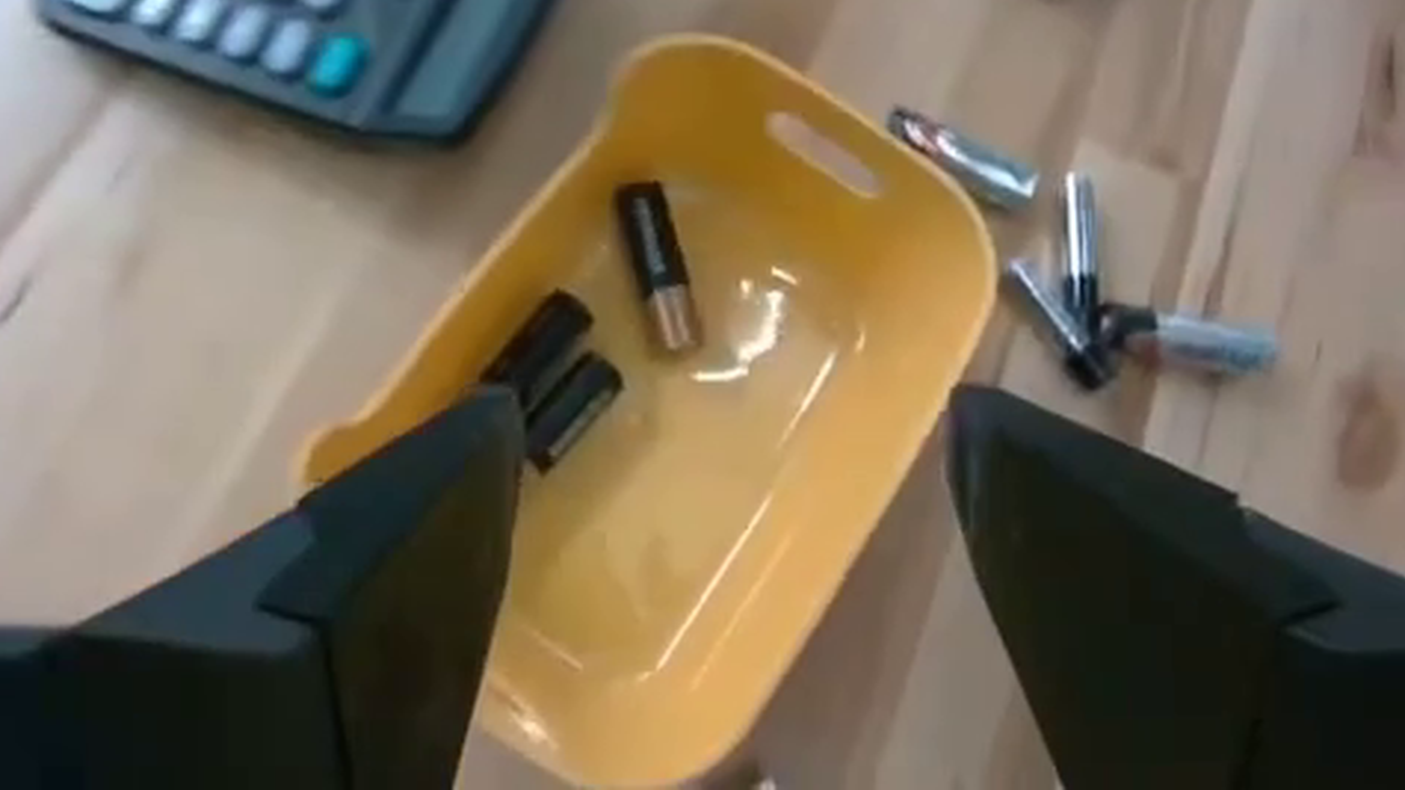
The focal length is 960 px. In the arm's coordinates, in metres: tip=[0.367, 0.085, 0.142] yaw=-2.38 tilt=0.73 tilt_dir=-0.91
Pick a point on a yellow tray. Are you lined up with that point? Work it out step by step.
Yellow tray: pixel (696, 525)
Where the gripper would land if lowered vertically: (650, 552)
Offset right in the image ≈ 0.013 m
Offset up in the image ≈ 0.007 m
Image right, in the arm's axes = (cos(yaw), sin(yaw)) = (cos(-2.38), sin(-2.38)) = (-0.724, -0.690)
Image up, in the arm's axes = (-sin(yaw), cos(yaw)) = (0.690, -0.724)
Move = offset right · image right + offset up · image up = 0.013 · (-0.724, -0.690) + 0.007 · (0.690, -0.724) = (-0.005, -0.014) m
Target = tip + move = (0.367, 0.085) + (-0.005, -0.014) = (0.362, 0.071) m
Distance to move = √((-0.005)² + (-0.014)²) = 0.015 m
Lined up (within 0.02 m)? 0.015 < 0.02, so yes
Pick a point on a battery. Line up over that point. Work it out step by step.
Battery: pixel (998, 181)
Where the gripper would land if lowered vertically: (650, 552)
Offset right in the image ≈ 0.105 m
Offset up in the image ≈ 0.107 m
Image right, in the arm's axes = (cos(yaw), sin(yaw)) = (cos(-2.38), sin(-2.38)) = (-0.724, -0.690)
Image up, in the arm's axes = (-sin(yaw), cos(yaw)) = (0.690, -0.724)
Move = offset right · image right + offset up · image up = 0.105 · (-0.724, -0.690) + 0.107 · (0.690, -0.724) = (-0.002, -0.150) m
Target = tip + move = (0.367, 0.085) + (-0.002, -0.150) = (0.365, -0.065) m
Distance to move = √((-0.002)² + (-0.150)²) = 0.150 m
Lined up before the move (within 0.02 m)? 0.150 ≥ 0.02, so no
